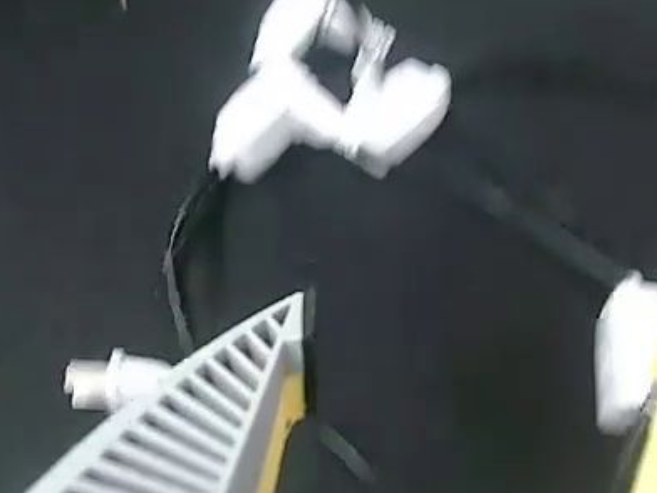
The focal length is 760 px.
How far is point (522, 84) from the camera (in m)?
0.37
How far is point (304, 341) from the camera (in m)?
0.11
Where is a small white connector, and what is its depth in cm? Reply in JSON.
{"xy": [98, 386], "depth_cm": 27.9}
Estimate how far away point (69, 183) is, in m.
0.33
